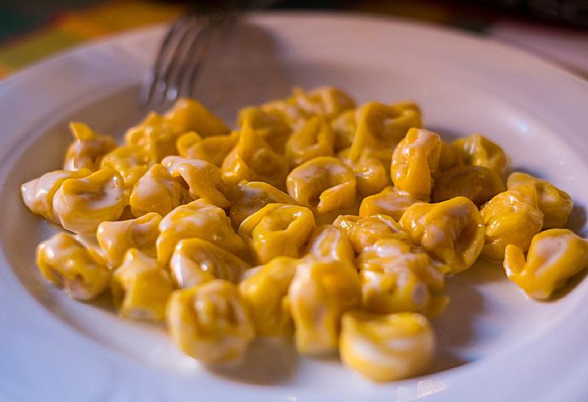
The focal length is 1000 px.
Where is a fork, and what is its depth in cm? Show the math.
Position in the image: (184, 55)
Opposite edges: (147, 107), (218, 8)
Span in the image = √((218 − 147)² + (107 − 8)²) = 122 px
Actual span ≈ 4.9 cm
Distance = focal length × actual span ÷ span in the image = 1000 × 4.9 ÷ 122 = 40.2 cm
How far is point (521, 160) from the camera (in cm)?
34.6
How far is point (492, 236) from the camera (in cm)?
29.9
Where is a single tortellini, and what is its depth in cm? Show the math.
Position in the image: (322, 302)
Opposite edges: (308, 353), (332, 260)
Span in the image = √((332 − 308)² + (353 − 260)²) = 96 px
Actual span ≈ 2.6 cm
Distance = focal length × actual span ÷ span in the image = 1000 × 2.6 ÷ 96 = 27.1 cm
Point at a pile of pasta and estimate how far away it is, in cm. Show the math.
Position in the image: (294, 227)
Opposite edges: (25, 202), (584, 240)
Span in the image = √((584 − 25)² + (240 − 202)²) = 560 px
Actual span ≈ 16.8 cm
Distance = focal length × actual span ÷ span in the image = 1000 × 16.8 ÷ 560 = 30.0 cm
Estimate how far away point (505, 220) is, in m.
0.300
